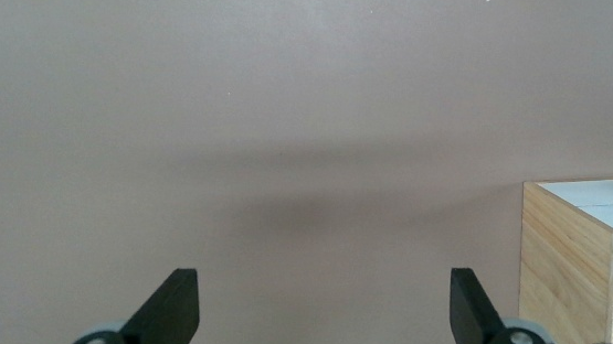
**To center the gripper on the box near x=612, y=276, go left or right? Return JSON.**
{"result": "right"}

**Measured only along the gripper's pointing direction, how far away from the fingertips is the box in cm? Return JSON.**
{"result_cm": 26.8}

